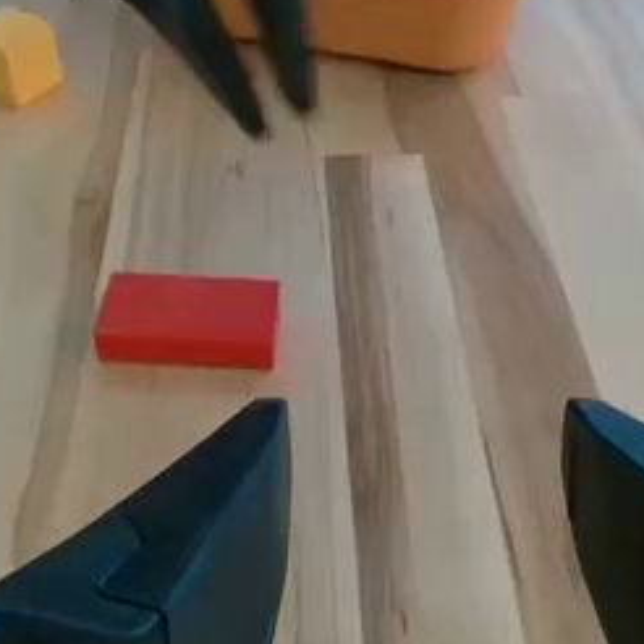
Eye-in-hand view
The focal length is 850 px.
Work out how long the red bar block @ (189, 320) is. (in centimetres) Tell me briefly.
At its longest, the red bar block @ (189, 320) measures roughly 6.2 cm.

